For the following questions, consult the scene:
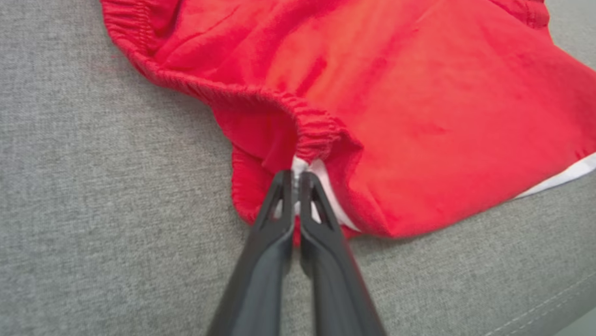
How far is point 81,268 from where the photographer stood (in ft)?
0.32

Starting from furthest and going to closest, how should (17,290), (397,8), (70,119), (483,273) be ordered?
(397,8) → (483,273) → (70,119) → (17,290)

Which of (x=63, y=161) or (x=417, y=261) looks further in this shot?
(x=417, y=261)

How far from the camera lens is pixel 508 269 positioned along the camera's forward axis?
15.4 cm

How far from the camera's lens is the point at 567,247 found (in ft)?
0.57

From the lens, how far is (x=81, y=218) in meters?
0.10

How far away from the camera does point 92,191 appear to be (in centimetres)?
10.7

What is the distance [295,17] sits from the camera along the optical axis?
6.39 inches

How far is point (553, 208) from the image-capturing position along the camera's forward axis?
0.596ft

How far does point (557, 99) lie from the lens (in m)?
0.21

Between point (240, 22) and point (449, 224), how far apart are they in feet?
0.45

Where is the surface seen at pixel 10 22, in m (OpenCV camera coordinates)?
(-0.124, -0.063, 0.127)

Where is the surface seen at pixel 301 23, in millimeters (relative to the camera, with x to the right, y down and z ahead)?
(2, -76, 167)

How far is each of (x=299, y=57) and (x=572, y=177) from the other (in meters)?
0.18

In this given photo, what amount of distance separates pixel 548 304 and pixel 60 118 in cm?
23.6

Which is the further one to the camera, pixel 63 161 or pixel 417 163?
pixel 417 163

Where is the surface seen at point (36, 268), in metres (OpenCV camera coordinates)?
(-0.081, 0.031, 0.093)

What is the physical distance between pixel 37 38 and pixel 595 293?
311 millimetres

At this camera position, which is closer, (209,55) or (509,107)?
(209,55)

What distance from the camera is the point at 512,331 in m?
0.15

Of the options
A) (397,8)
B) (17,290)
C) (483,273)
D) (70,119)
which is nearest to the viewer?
(17,290)

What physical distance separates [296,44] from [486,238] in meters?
0.13

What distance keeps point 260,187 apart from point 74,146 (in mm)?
70
